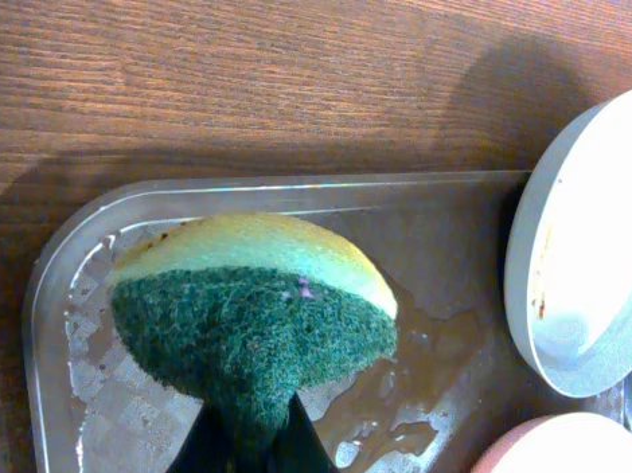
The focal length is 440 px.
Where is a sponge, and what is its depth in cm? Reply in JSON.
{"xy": [253, 301], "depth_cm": 7.9}
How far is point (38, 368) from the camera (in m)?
0.152
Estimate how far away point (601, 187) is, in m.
0.284
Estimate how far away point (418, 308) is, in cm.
23.4
